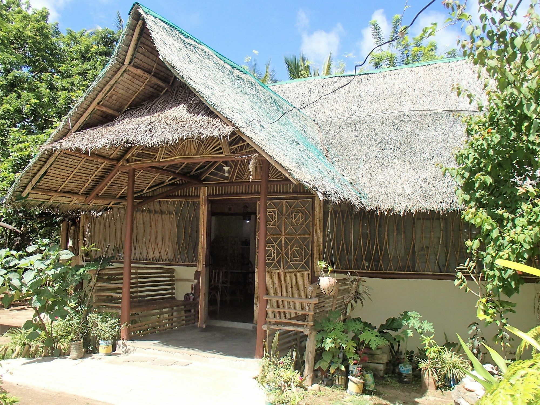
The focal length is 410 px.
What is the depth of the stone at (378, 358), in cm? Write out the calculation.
Opposite edges: (366, 355), (387, 355)
Physical size ≈ 25.6 cm
Size in pixels = 387 - 366 = 21 px
Depth = focal length × physical size / size in pixels = 410 × 25.6 / 21 = 499.8 cm
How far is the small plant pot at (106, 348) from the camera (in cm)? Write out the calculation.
Opposite edges: (105, 340), (105, 355)
Physical size ≈ 20.0 cm
Size in pixels = 355 - 340 = 15 px
Depth = focal length × physical size / size in pixels = 410 × 20.0 / 15 = 546.7 cm
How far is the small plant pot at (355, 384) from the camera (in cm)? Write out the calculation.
Opposite edges: (355, 377), (355, 395)
Physical size ≈ 19.3 cm
Size in pixels = 395 - 377 = 18 px
Depth = focal length × physical size / size in pixels = 410 × 19.3 / 18 = 439.6 cm
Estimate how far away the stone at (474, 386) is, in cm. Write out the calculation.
Opposite edges: (464, 388), (483, 386)
Physical size ≈ 16.0 cm
Size in pixels = √((483 - 464)² + (388 - 386)²) = 19 px
Depth = focal length × physical size / size in pixels = 410 × 16.0 / 19 = 345.3 cm
